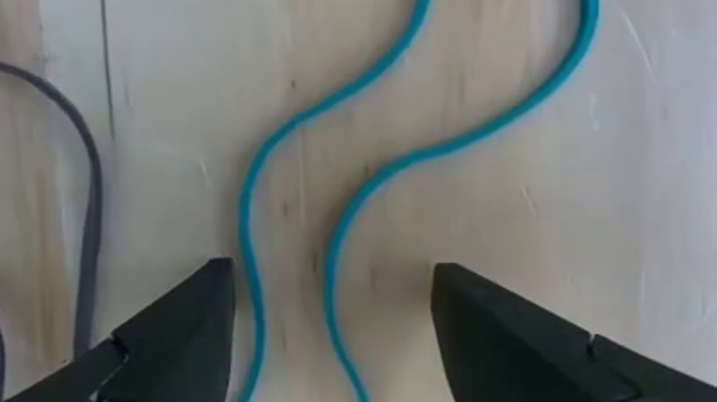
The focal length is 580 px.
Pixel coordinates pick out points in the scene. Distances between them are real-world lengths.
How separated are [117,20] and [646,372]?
0.276 ft

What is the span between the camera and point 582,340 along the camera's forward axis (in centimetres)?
7.8

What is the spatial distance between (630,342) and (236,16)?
3.37 inches

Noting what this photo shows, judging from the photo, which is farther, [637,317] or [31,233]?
[637,317]

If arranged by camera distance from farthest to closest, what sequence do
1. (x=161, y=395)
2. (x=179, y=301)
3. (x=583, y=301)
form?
(x=583, y=301), (x=179, y=301), (x=161, y=395)

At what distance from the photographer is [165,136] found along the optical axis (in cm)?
8.7

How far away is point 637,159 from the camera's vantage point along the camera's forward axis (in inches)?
4.02

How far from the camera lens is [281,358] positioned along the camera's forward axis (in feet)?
0.312

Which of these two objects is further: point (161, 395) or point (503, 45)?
point (503, 45)

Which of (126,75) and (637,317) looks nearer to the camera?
(126,75)

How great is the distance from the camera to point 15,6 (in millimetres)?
81

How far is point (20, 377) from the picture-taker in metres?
0.088

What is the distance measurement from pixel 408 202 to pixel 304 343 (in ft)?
0.094

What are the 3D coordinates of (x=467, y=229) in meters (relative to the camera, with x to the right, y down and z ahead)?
(0.017, 0.005, 0.098)

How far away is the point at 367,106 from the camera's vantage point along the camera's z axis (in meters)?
0.092

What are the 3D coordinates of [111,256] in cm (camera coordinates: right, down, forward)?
(-3.9, 0.9, 8.8)

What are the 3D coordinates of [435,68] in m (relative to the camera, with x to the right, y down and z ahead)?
(0.012, -0.021, 0.094)

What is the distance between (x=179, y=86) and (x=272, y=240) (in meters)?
0.028

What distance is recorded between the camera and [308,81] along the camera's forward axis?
0.296 ft

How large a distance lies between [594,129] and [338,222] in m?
0.045

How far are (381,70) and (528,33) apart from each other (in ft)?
0.080

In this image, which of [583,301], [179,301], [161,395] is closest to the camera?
[161,395]

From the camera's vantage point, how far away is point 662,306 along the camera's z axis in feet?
0.349
